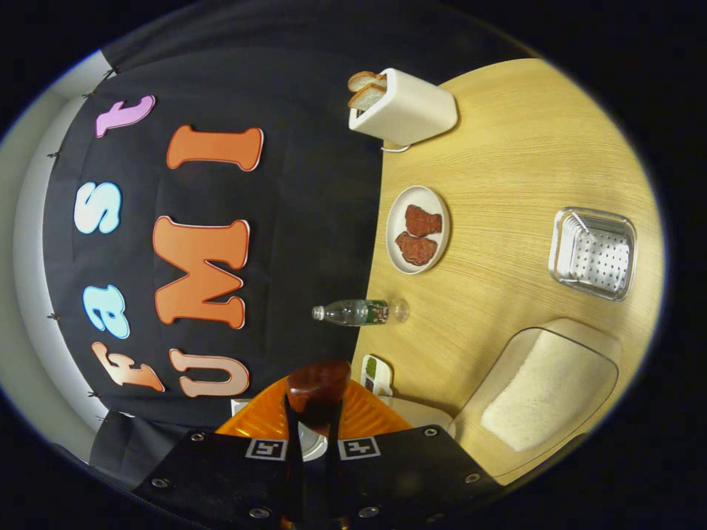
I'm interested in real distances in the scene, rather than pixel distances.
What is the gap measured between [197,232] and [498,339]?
716 mm

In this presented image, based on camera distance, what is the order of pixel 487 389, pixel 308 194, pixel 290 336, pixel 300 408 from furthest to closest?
pixel 290 336
pixel 308 194
pixel 487 389
pixel 300 408

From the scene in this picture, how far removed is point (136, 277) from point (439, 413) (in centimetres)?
84.8

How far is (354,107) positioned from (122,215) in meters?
0.70

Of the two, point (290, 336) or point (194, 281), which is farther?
point (290, 336)

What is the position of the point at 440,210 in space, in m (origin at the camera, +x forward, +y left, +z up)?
(0.403, -0.163, 0.112)

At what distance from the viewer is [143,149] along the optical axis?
40.1 cm

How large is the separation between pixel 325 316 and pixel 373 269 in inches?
11.15

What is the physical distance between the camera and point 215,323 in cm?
60.3

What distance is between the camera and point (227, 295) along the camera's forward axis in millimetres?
603

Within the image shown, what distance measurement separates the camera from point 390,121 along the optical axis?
0.35m

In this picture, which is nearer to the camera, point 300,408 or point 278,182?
point 300,408

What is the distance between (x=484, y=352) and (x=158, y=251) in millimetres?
799

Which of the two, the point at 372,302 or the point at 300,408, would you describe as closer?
the point at 300,408

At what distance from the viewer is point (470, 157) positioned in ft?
1.08

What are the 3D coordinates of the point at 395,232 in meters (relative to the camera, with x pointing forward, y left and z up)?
(0.546, -0.100, 0.085)

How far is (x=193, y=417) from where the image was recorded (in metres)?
0.65

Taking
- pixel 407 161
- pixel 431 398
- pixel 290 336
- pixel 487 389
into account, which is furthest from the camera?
pixel 290 336

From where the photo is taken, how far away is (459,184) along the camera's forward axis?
0.37m

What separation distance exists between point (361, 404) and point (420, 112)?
1.385ft

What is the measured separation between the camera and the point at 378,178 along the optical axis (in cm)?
66.1

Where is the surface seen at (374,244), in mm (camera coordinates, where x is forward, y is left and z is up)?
(707, -64, 71)

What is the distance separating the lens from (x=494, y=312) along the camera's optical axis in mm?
304
